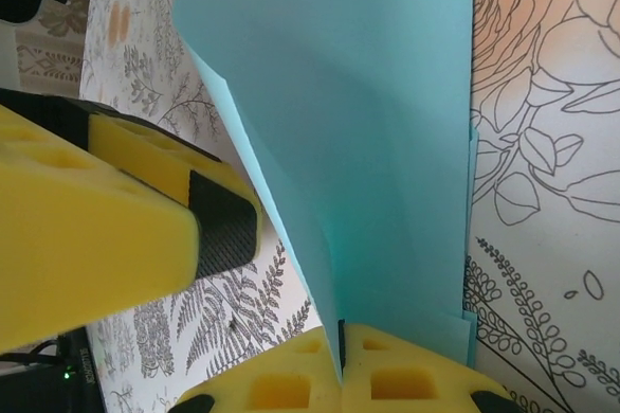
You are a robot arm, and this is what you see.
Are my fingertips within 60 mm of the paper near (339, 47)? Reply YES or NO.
NO.
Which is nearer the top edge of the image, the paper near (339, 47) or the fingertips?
The paper near (339, 47).
